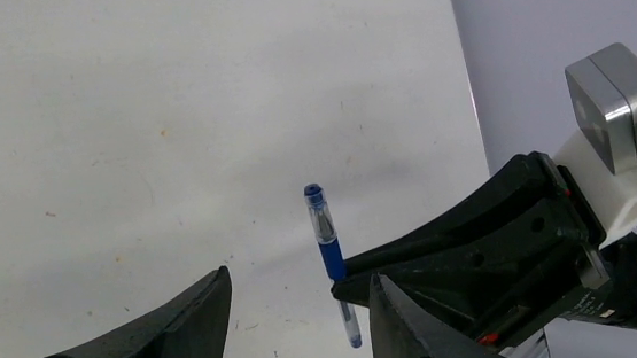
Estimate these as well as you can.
The blue pen is located 7 cm from the end effector's fingertips.
